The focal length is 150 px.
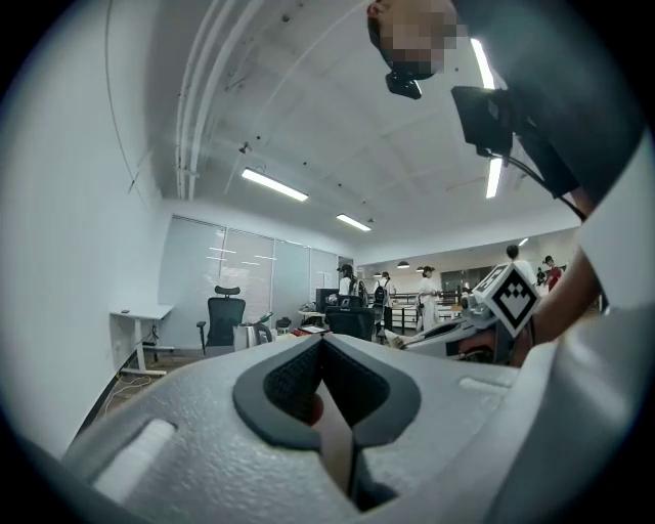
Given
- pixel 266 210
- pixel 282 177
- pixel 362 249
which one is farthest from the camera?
pixel 362 249

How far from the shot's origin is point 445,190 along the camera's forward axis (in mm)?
3427

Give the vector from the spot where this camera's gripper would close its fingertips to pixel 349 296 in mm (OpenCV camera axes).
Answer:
(236, 308, 1400)

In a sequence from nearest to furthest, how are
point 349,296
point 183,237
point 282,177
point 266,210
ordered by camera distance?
point 349,296, point 183,237, point 282,177, point 266,210

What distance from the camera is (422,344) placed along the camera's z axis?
17.3 centimetres

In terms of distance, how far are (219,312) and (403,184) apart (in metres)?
4.72

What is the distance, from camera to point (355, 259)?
19.021ft

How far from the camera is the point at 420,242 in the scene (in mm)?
4326

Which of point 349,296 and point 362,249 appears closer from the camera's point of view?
point 349,296

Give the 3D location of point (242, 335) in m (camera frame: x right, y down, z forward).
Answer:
(-0.448, 0.407, 0.732)

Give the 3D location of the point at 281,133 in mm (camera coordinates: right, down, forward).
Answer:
(-769, -2272, 2268)

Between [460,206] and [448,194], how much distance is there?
45.9 centimetres

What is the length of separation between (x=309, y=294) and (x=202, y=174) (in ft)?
12.35

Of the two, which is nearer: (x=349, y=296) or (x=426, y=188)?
(x=349, y=296)

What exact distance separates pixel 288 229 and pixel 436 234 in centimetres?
426.0

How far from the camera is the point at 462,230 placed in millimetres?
3465

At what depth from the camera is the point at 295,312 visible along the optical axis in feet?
12.07

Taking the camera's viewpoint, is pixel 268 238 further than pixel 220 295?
Yes

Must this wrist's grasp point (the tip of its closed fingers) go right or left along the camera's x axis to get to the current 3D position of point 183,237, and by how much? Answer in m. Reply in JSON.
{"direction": "left", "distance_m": 2.652}

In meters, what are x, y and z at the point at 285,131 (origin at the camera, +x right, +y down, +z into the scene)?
(-0.708, -2.288, 2.240)

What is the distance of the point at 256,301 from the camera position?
309.4 centimetres

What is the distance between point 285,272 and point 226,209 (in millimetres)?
1961

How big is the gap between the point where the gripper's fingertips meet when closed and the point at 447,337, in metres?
0.16

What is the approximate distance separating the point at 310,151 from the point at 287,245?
221.2 cm

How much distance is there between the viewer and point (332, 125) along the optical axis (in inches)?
85.21

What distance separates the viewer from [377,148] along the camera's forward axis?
2602 mm

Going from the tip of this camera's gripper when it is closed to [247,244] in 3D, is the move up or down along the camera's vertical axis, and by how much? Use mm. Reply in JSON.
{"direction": "up", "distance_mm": 403}
